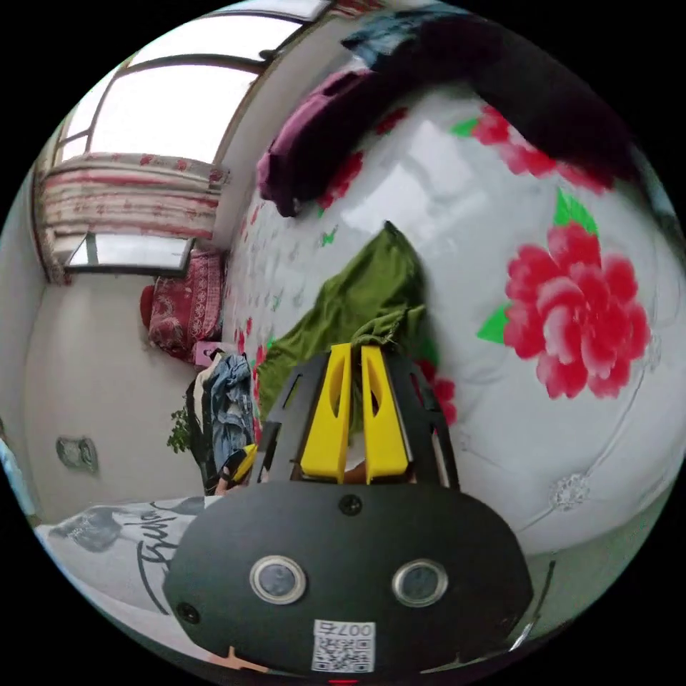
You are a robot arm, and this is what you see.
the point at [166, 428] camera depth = 1.31 m.
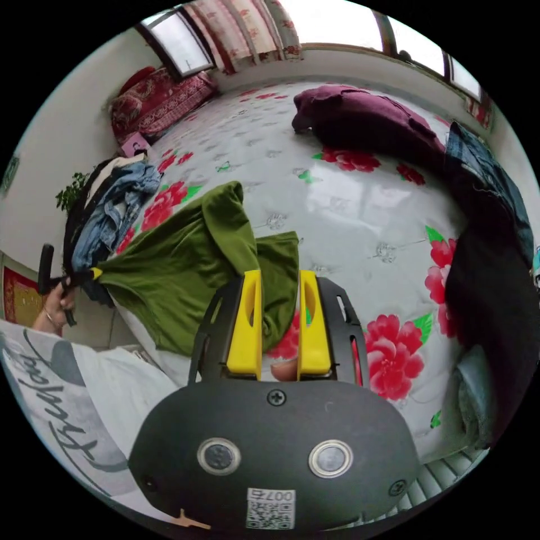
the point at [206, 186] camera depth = 0.35 m.
